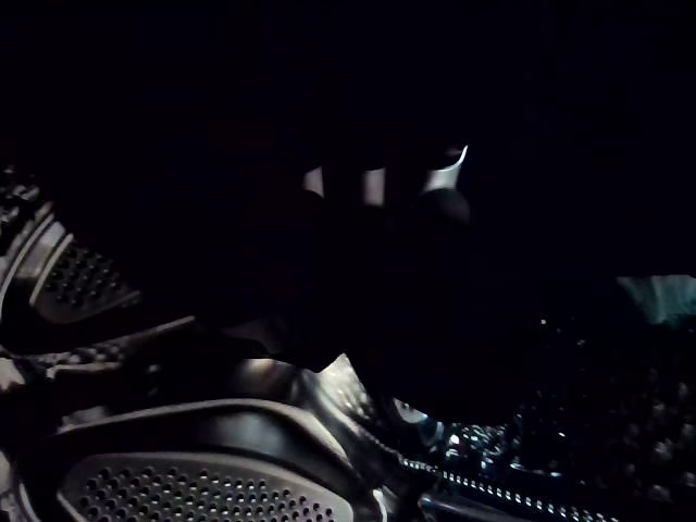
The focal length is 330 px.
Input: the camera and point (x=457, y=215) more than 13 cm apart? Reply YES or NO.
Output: NO
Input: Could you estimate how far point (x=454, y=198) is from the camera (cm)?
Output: 7.6 cm
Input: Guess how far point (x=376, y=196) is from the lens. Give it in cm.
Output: 8.1 cm
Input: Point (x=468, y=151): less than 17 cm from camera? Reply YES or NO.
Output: YES
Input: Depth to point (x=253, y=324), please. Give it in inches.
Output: 3.6 in
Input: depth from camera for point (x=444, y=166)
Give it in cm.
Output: 7.3 cm
